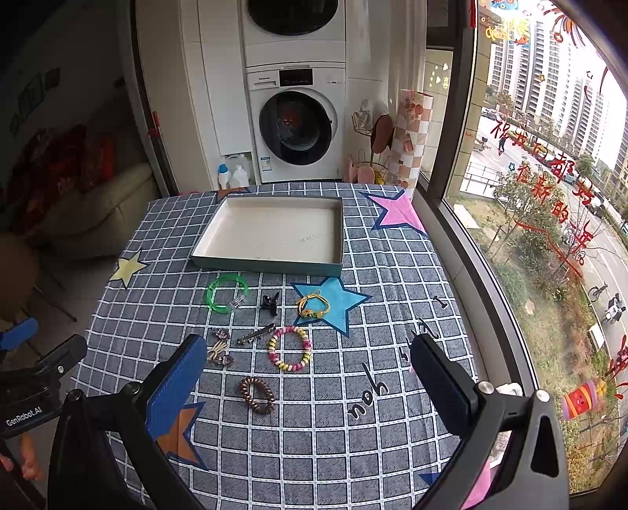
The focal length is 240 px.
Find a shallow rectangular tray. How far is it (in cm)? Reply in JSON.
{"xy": [270, 266], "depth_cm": 42.5}
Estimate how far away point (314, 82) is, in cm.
111.7
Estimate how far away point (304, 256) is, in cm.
46.0
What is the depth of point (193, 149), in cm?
112.5
